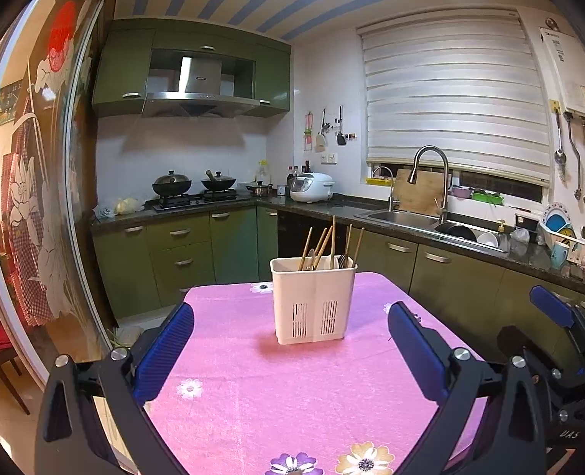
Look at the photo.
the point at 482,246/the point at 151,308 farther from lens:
the point at 151,308
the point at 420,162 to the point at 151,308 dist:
2.2m
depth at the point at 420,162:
1.4m
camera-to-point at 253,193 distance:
2.1m
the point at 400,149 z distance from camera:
1.5m
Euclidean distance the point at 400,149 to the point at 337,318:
1.5m
